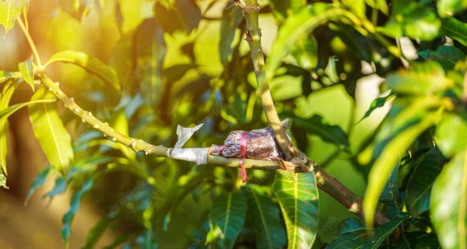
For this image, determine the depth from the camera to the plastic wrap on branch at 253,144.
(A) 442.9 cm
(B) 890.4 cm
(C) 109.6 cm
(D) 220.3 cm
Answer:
C
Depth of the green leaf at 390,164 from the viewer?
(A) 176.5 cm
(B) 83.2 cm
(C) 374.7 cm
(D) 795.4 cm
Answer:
B
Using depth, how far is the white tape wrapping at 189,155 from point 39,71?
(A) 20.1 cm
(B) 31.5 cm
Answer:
B
